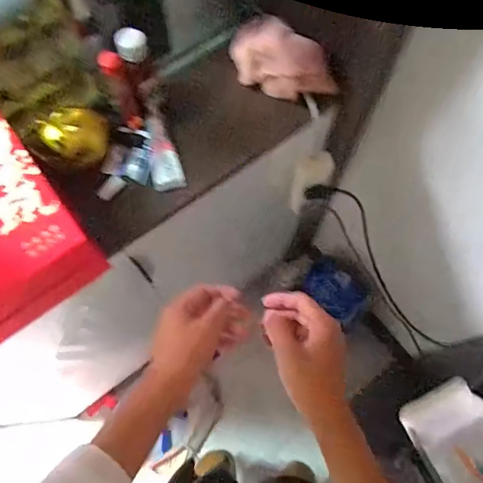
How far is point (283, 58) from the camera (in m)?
0.59
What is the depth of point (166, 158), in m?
0.61
